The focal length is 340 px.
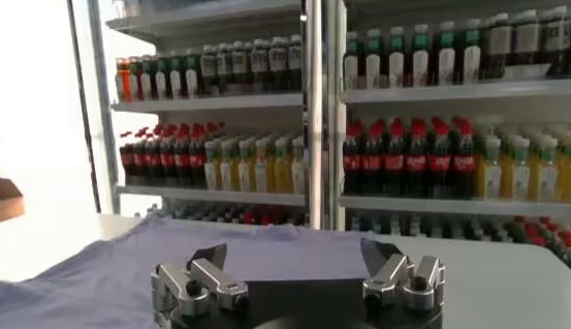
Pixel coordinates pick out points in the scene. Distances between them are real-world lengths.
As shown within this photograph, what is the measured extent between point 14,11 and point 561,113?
317.8 cm

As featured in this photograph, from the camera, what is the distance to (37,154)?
2.67 metres

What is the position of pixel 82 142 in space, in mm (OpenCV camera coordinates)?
(-1468, -159, 2465)

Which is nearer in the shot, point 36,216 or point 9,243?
point 9,243

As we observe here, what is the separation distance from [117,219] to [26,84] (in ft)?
8.41

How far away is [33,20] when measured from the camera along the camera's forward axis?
238.7cm

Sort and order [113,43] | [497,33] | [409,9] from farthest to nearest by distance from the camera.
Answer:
1. [113,43]
2. [409,9]
3. [497,33]

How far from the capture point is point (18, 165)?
9.120 ft

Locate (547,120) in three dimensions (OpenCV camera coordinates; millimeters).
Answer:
(677, -113, 878)

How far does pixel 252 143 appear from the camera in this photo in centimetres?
89.6

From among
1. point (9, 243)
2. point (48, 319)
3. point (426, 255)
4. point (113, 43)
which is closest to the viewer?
point (48, 319)

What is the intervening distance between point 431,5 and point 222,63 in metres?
0.54

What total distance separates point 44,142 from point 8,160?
507mm

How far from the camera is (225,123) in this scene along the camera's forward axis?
1.11 m

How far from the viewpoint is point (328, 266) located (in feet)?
1.59

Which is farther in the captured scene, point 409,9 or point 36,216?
point 409,9

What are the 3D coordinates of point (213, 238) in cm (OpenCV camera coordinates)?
(-12.3, 12.5, 57.7)

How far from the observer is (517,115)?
88.3cm

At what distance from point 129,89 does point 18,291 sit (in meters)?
0.73

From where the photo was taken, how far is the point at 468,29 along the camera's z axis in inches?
28.25

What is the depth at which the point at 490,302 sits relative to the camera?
15.66 inches

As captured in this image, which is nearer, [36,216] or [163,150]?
[36,216]

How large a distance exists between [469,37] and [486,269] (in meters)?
0.48
